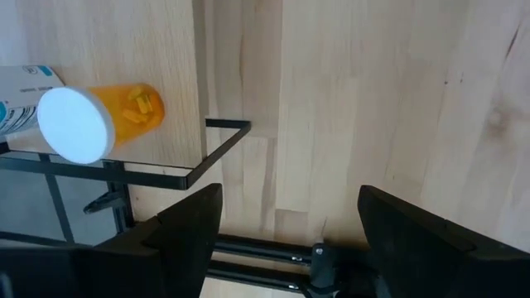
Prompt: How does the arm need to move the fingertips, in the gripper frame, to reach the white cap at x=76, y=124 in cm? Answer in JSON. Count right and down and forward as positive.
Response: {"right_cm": -12.0, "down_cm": -1.8, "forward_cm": 5.1}

